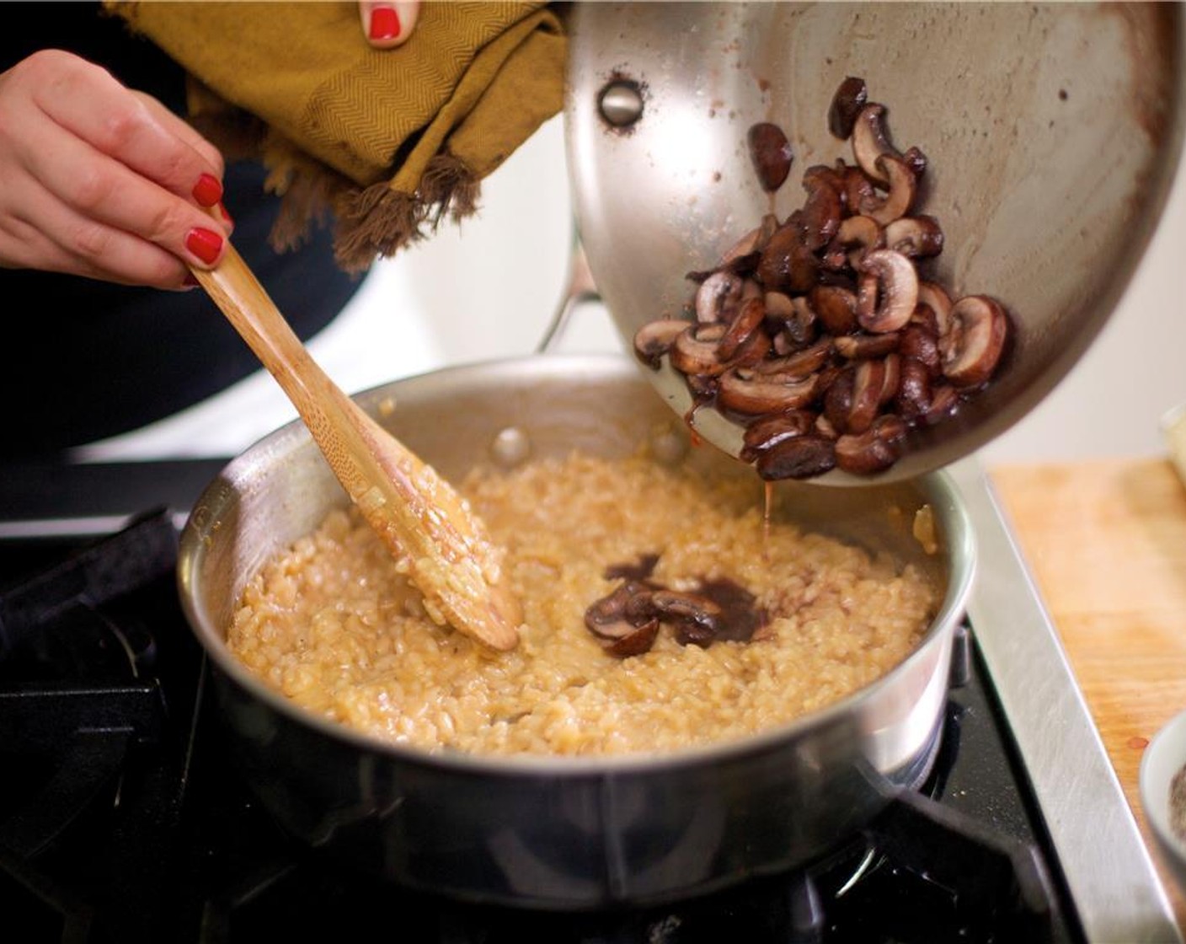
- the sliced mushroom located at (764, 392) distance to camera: 0.71 meters
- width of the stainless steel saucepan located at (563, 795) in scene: 0.25 meters
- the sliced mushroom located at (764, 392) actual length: 0.04 meters
